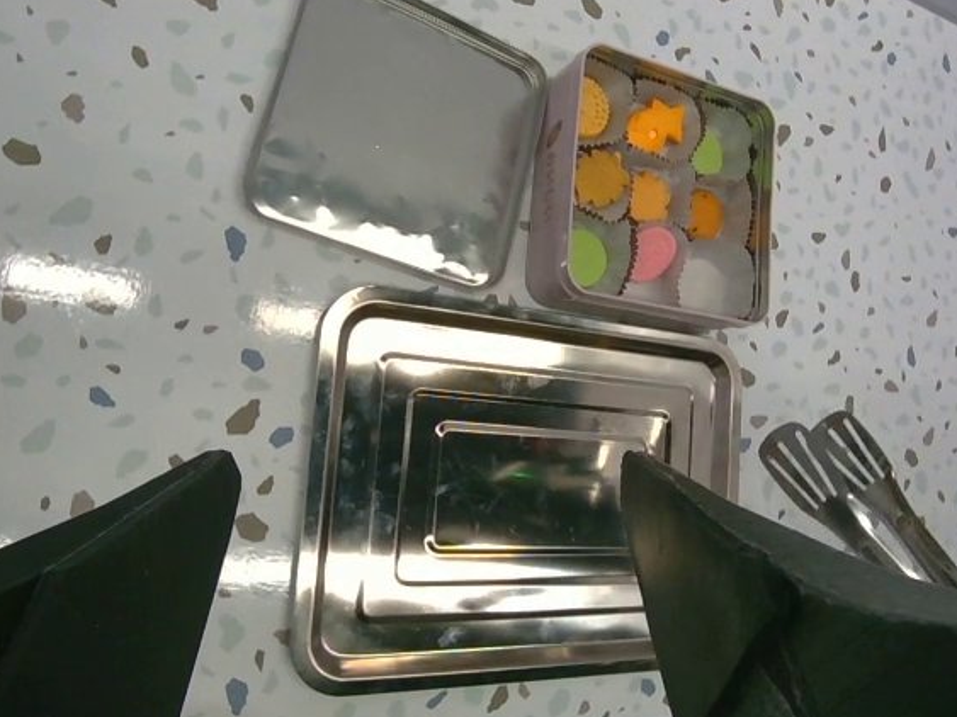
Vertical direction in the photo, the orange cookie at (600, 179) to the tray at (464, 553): down.
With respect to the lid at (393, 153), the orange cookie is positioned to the right in the frame.
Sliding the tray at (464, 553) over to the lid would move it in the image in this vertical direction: up.
